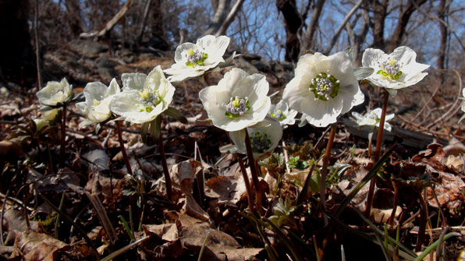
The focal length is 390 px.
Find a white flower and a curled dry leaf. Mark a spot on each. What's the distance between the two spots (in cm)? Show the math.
White flower: pixel (323, 88), depth ≈ 15.0 cm
Curled dry leaf: pixel (442, 180), depth ≈ 19.9 cm
Difference in the image plane ≈ 8.3 cm
Depth difference = 19.9 − 15.0 = 4.9 cm
Total distance = √(difference in the image plane² + depth difference²) = √(8.3² + 4.9²) = 9.6 cm
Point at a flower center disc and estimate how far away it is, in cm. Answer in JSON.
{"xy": [324, 86], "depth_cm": 14.9}
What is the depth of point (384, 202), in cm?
18.7
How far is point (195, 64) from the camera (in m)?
0.173
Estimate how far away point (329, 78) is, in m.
0.150
